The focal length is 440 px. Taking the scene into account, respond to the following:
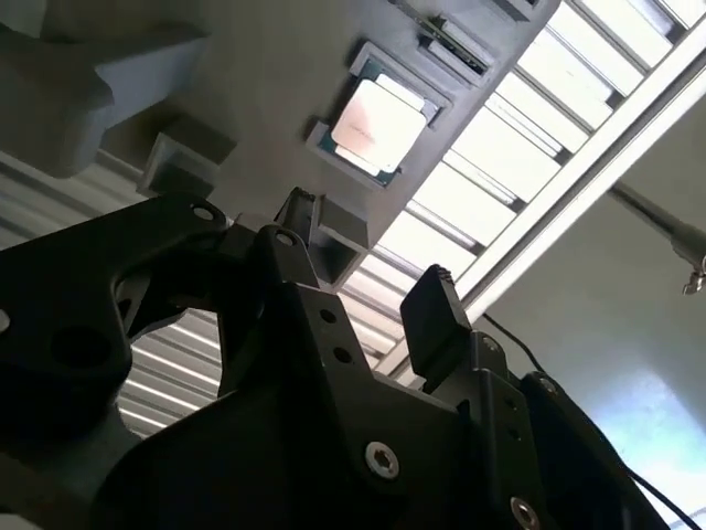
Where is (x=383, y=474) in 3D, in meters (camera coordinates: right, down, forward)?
(0.004, 0.029, 0.060)

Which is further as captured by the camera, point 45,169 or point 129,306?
point 45,169

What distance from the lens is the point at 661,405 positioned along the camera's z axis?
1642 millimetres

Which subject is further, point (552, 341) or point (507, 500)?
point (552, 341)

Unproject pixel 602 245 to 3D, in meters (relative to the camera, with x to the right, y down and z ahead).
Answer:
(0.727, -0.054, 1.256)

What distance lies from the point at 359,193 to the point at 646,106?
17.6 cm

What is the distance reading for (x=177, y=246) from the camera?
3.51 inches

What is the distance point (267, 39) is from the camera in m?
0.227

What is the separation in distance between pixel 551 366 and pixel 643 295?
377mm

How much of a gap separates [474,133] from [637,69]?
94mm

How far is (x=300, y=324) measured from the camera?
0.269 ft

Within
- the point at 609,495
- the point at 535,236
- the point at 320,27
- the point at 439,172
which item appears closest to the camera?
the point at 609,495

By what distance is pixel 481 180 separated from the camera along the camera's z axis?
0.278m

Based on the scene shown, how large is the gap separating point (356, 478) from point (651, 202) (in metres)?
0.556

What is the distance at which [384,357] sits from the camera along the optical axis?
0.355 metres

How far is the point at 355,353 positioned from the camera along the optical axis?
0.082m

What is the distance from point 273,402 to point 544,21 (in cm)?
23.7

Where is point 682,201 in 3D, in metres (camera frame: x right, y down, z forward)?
(0.901, -0.171, 1.178)

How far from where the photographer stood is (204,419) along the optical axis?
0.066 meters

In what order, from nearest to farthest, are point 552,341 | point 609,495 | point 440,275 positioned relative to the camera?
1. point 609,495
2. point 440,275
3. point 552,341

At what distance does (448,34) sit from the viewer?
0.672 ft

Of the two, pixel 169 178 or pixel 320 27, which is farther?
pixel 169 178

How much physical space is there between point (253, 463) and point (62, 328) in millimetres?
33
